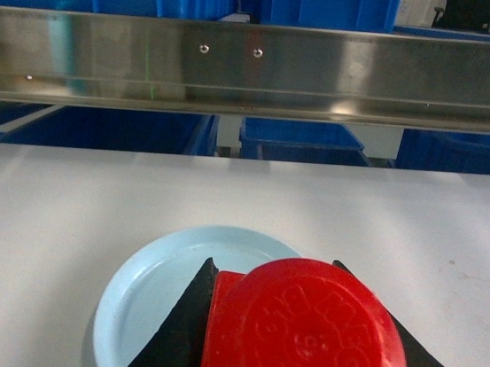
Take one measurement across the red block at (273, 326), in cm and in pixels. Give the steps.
Real span ≈ 3.5 cm
Endpoints: (207, 326), (395, 326)
Apparent span = 395 - 207 = 188 px
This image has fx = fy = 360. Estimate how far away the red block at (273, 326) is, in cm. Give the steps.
Depth = focal length * real span / apparent span = 360 * 3.5 / 188 = 6.7 cm
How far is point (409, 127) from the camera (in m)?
0.438
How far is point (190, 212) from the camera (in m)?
0.398
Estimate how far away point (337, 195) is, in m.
0.446
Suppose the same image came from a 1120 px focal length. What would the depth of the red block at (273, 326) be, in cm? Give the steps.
Depth = focal length * real span / apparent span = 1120 * 3.5 / 188 = 20.9 cm
